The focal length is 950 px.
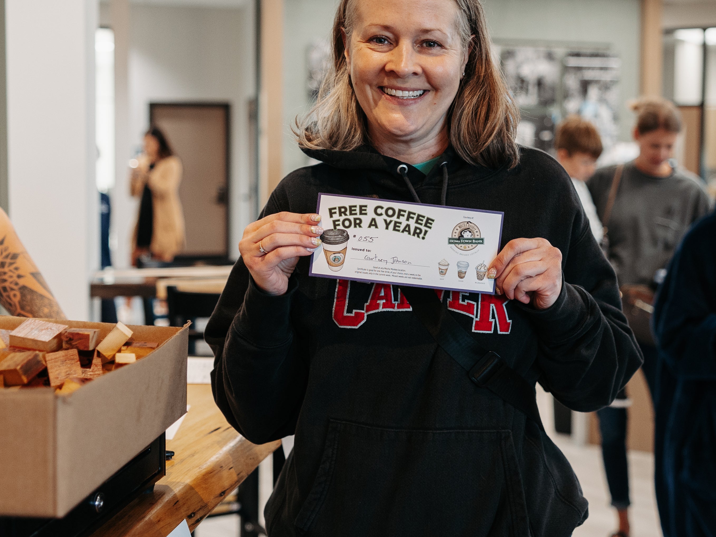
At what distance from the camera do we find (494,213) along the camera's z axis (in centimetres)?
110

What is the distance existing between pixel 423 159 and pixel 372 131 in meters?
0.08

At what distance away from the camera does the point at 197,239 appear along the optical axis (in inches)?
488

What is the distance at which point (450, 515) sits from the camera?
3.60ft

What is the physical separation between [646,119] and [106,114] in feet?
28.0

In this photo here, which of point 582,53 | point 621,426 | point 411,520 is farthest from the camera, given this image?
point 582,53

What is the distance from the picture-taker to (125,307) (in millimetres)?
8090

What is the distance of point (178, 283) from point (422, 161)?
2176 millimetres

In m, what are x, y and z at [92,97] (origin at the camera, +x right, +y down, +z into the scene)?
(-1.02, -0.66, 3.79)

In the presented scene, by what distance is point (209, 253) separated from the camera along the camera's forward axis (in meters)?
12.4

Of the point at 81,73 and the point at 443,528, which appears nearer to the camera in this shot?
the point at 443,528

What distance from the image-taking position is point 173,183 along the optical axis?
25.8 feet

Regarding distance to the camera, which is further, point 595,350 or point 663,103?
point 663,103

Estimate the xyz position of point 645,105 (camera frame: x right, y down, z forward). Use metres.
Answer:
(1.18, -0.67, 3.80)

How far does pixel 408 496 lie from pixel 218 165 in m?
11.3

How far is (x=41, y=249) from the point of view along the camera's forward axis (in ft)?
11.4

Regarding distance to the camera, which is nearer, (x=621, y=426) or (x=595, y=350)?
(x=595, y=350)

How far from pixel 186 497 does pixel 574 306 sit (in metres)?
0.55

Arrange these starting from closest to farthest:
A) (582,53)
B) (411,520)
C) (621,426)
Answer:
(411,520), (621,426), (582,53)

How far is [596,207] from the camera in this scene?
13.3ft

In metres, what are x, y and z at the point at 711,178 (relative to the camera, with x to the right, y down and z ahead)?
(4.20, -1.07, 10.95)

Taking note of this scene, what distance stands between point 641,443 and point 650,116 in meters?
1.66

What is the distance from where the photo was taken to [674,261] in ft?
7.65
